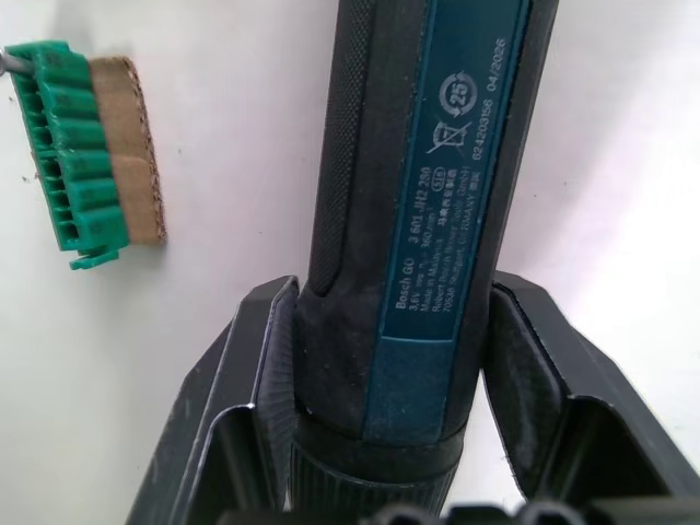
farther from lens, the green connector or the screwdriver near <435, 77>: The green connector
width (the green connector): 1.7 centimeters
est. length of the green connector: 5.5 centimeters
